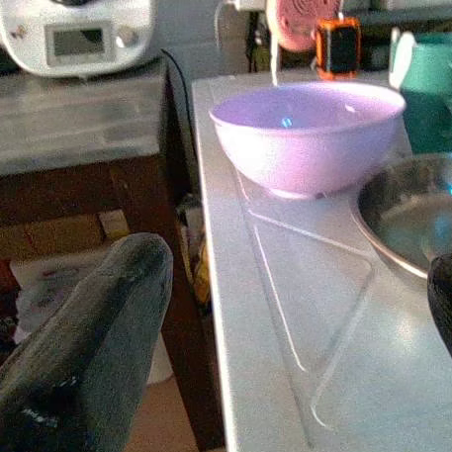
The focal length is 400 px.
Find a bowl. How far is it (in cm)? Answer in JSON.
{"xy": [303, 138], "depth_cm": 24.6}
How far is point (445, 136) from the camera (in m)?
0.321
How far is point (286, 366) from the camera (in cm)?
17.8
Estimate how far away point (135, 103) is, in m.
0.589
